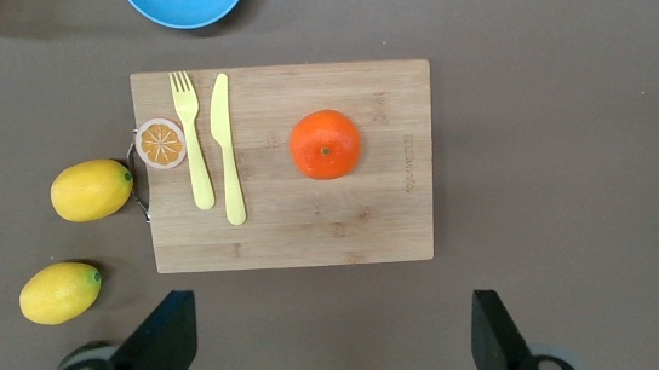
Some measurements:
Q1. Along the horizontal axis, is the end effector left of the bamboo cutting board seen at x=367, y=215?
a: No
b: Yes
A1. b: Yes

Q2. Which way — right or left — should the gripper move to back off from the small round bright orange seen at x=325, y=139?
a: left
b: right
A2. b: right

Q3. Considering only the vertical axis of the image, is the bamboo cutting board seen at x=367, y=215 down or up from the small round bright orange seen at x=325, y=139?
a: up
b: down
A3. b: down

